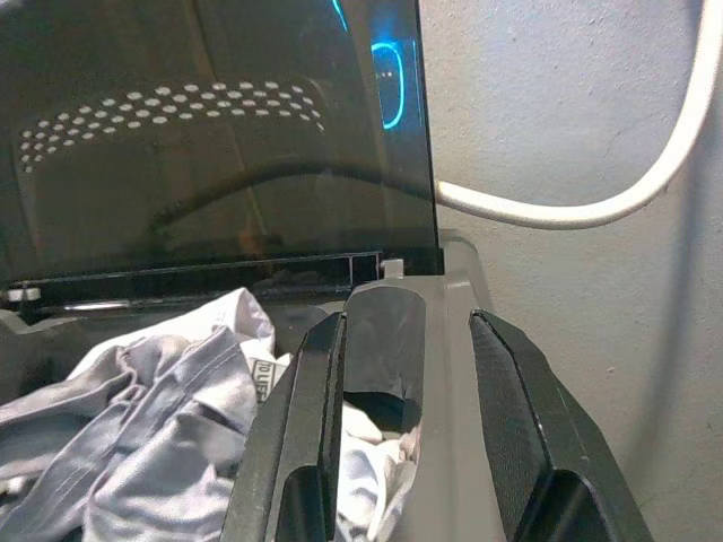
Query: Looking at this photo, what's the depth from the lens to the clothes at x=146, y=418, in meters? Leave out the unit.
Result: 0.224
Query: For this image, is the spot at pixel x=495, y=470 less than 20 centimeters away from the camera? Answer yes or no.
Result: yes
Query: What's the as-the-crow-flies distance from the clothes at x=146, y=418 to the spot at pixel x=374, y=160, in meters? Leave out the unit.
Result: 0.222
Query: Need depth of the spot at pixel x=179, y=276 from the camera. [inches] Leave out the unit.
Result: 15.3
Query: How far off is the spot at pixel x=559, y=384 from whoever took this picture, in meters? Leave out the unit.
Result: 0.080
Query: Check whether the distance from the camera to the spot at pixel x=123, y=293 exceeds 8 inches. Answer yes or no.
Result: yes
